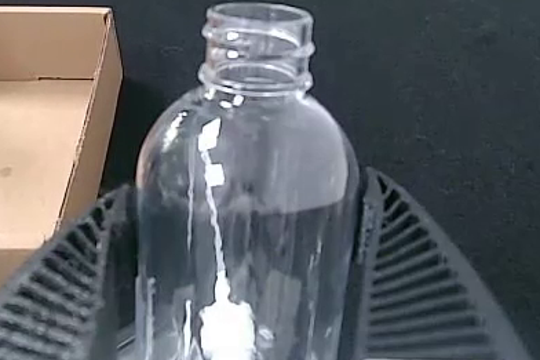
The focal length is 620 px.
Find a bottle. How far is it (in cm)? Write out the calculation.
Pixel: (248, 167)
Opposite edges: (138, 218), (354, 220)
Size in the image = √((354 − 138)² + (220 − 218)²) = 216 px
Physical size ≈ 4.3 cm
Depth = focal length × physical size ÷ size in the image = 620 × 4.3 ÷ 216 = 12.3 cm
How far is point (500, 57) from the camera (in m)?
0.38
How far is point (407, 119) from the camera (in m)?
0.34
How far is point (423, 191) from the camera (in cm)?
31.0
